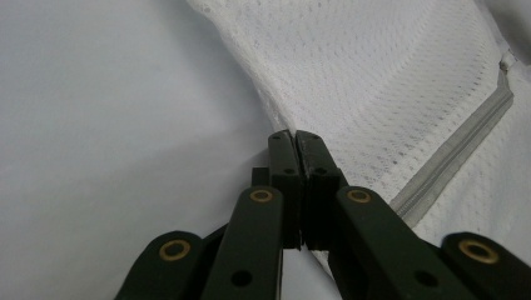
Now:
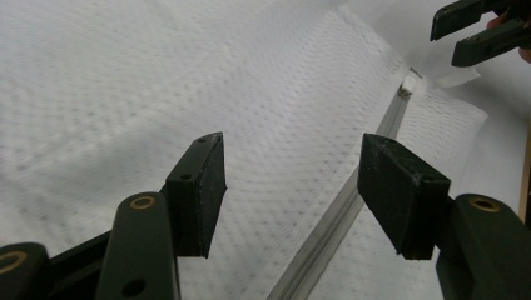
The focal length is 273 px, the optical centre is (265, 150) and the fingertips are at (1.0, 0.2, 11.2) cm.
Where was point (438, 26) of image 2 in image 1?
out of view
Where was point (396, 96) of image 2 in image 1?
[499, 68]
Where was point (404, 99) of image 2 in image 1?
[504, 72]
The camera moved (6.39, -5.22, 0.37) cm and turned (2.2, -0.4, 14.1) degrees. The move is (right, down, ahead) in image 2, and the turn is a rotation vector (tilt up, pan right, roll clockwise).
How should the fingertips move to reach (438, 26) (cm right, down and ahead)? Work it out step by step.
In image 1: out of view, so can't triangulate
Estimated depth ≈ 21.8 cm
Right of the camera ≈ 14.0 cm
Down from the camera ≈ -10.0 cm
Offset = (right, down, depth) − fingertips = (14.0, -10.0, 21.8) − (1.0, 0.2, 11.2) = (13.0, -10.2, 10.6) cm
Would the fingertips close on that exact spot? no
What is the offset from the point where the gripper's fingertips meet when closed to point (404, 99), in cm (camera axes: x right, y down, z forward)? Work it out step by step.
In image 1: (504, 72)
Lens distortion: small
With the camera's turn undone = (504, 72) rotated by (-2.2, 0.4, -14.1) degrees = (479, 27)
Parallax in x = 479 − 404 = 75 px
Pixels from centre = 479 − 265 = 214 px
Depth = (focal length × move right − pixels from centre × move ahead) ÷ parallax = (273 × 6.39 − 214 × 0.37) ÷ 75 = (1744.47 − 79.18) ÷ 75 = 1665.29 ÷ 75 = 22.2 cm
Right of the camera = (x − centre x) × depth ÷ focal length = (404 − 265) × 22.2 ÷ 273 = 11.3 cm
Down from the camera = (y − centre y) × depth ÷ focal length = (99 − 150) × 22.2 ÷ 273 = -4.1 cm
Offset = (right, down, depth) − fingertips = (11.3, -4.1, 22.2) − (1.0, 0.2, 11.2) = (10.3, -4.3, 11.0) cm
Would the fingertips close on that exact spot? no
